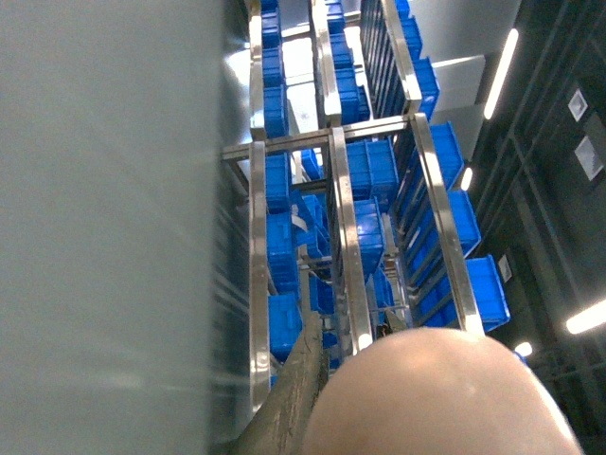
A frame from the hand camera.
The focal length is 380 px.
- What is the depth value of the point at <299, 365>? Reply in plain English.
- 81 mm from the camera.
- distance camera the point at <290, 427>
Reply in plain English.
- Depth: 71 mm.
- i need the depth for the point at <389, 439>
Reply in plain English.
- 62 mm from the camera.
- Roughly how far is the point at <513, 382> from the point at <389, 439> in the actual scene? Reply in plain English.
- ~25 mm
